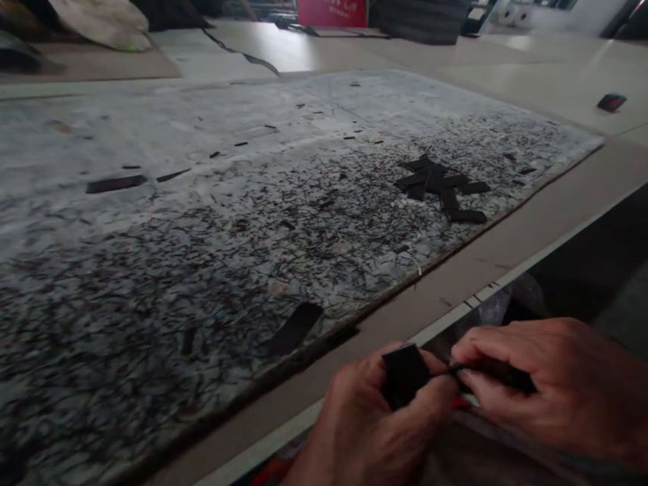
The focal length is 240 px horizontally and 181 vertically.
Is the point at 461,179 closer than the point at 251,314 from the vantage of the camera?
No

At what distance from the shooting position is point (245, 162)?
1.158ft

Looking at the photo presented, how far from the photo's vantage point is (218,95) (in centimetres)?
51.1

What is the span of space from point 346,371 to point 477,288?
0.164 m

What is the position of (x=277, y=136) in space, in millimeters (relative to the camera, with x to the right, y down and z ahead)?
(-69, -222, 399)

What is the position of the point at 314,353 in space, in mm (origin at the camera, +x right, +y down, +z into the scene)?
(-5, 115, 198)

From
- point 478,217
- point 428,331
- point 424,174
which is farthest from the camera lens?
point 424,174

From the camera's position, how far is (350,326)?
8.10 inches

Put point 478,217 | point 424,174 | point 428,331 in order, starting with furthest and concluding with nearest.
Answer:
point 424,174 → point 478,217 → point 428,331

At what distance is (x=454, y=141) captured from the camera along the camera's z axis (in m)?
0.373

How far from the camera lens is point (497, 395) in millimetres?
108

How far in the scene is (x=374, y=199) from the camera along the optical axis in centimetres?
29.3

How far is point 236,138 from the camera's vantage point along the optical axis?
0.401 m

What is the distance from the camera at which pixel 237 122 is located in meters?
0.435

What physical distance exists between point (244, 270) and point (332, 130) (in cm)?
33.7

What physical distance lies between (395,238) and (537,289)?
42.56 inches

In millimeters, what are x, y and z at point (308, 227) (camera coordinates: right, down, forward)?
(-14, -23, 273)

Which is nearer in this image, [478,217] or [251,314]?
[251,314]

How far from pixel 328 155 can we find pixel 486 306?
947 millimetres

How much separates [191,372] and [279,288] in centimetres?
9.0

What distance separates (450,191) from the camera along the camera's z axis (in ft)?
0.955

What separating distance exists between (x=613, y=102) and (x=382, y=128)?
0.815 metres
